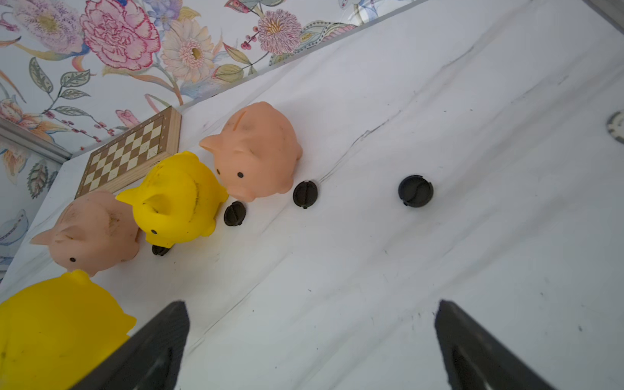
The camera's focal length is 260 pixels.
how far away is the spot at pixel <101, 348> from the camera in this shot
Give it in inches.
In this image, the depth of the spot at pixel <101, 348> is roughly 8.8 in.
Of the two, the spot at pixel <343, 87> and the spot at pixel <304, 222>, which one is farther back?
For the spot at pixel <343, 87> versus the spot at pixel <304, 222>, the deeper object is the spot at pixel <343, 87>.
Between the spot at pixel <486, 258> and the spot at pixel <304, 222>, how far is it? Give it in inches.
The direct distance between the spot at pixel <304, 222> and the spot at pixel <486, 258> works out to 7.7 in.
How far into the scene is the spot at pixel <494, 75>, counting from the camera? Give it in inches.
From the lens, the spot at pixel <494, 75> is about 12.3 in away.
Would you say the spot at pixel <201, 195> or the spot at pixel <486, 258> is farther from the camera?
Comparing the spot at pixel <201, 195> with the spot at pixel <486, 258>, the object at greater depth is the spot at pixel <201, 195>.
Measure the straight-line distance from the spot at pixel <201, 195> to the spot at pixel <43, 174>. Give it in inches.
The actual distance between the spot at pixel <201, 195> and the spot at pixel <43, 174> is close to 27.1 in.
